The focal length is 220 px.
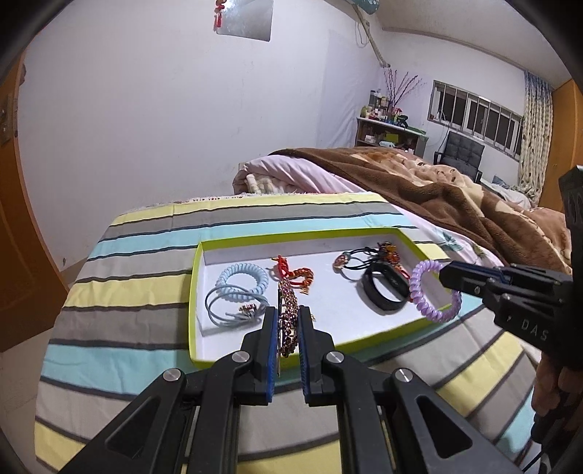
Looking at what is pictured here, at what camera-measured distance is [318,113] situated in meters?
1.62

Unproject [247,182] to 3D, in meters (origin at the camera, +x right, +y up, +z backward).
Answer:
(-0.136, 0.235, -0.699)

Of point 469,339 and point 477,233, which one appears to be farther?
point 477,233

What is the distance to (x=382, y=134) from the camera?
213.5 centimetres

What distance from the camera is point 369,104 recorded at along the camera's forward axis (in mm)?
2055

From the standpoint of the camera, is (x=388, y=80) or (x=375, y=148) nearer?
(x=375, y=148)

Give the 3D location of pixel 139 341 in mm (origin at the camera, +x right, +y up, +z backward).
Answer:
(-144, -82, -167)

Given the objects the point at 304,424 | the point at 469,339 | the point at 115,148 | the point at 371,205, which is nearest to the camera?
the point at 304,424

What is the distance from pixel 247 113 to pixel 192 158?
45.4 centimetres

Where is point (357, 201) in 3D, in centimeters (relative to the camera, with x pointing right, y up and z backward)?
(14.5, 11.4, -45.0)

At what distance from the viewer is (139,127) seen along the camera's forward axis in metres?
0.80

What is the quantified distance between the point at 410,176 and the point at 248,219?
85.4 cm

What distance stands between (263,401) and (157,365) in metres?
0.15

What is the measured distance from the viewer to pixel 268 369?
70mm

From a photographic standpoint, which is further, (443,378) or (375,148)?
(375,148)

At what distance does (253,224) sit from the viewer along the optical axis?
34.7cm

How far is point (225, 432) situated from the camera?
0.04 metres

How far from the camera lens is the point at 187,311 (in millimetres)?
206

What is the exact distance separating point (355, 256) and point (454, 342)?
175 millimetres

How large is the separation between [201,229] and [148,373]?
23.3 cm

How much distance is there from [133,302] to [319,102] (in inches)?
76.88

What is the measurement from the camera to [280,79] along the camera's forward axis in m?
1.20

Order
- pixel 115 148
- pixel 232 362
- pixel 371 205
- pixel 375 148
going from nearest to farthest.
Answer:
pixel 232 362 → pixel 371 205 → pixel 115 148 → pixel 375 148
